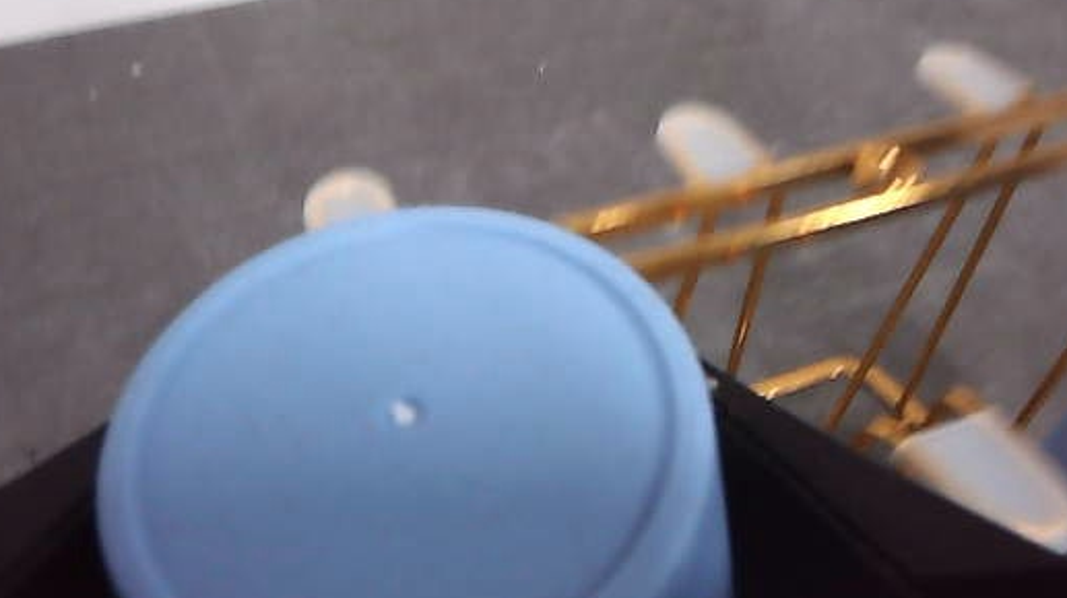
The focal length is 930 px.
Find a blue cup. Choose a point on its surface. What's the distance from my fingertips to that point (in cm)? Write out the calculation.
Where the fingertips would meet: at (447, 390), depth ≈ 13.3 cm
Blue cup: at (413, 458), depth ≈ 8.4 cm
Ahead = object depth - fingertip depth = 8.4 - 13.3 = -4.9 cm
Right of the fingertips ≈ -0.3 cm
Down from the fingertips ≈ -0.4 cm
Straight-line distance = sqrt(ahead^2 + right^2 + down^2) = sqrt((-4.9)^2 + (-0.3)^2 + (-0.4)^2) = 4.9 cm
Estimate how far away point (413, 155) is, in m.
0.479
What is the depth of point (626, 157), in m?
0.480
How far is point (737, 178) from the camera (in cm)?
18.3
